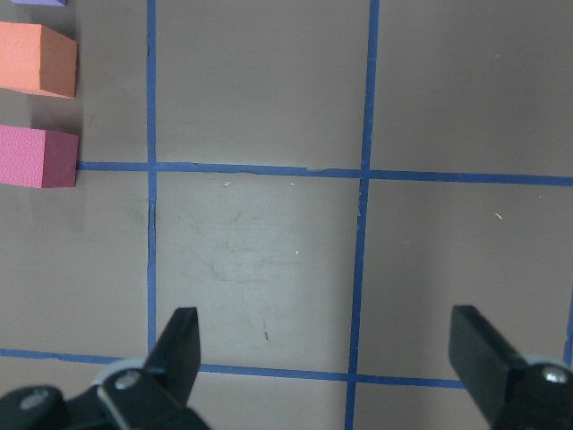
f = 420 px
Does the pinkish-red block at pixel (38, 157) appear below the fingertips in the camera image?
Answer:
No.
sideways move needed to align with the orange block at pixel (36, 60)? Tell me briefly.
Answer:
Something like 27.1 cm to the left.
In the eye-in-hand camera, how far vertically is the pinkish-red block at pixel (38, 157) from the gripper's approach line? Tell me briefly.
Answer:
Around 4.0 cm up, I think.
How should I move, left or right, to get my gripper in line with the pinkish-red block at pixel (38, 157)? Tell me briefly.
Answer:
Looks like left.
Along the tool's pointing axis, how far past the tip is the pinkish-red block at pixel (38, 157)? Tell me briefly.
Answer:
About 27.0 cm along the axis.
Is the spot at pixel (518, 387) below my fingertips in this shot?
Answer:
Yes.
